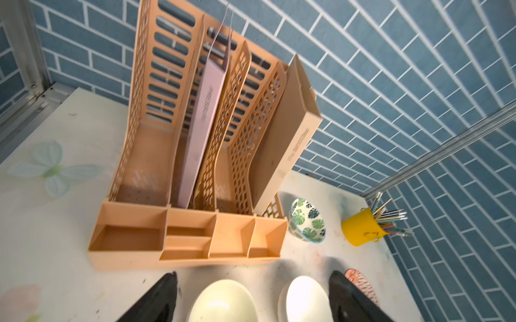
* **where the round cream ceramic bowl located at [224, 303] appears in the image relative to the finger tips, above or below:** below
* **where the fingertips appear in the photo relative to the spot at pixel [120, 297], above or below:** above
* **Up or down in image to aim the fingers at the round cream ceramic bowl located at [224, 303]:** down
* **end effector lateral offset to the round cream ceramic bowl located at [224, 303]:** 52 mm left
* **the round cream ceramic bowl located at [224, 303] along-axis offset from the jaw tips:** 126 mm
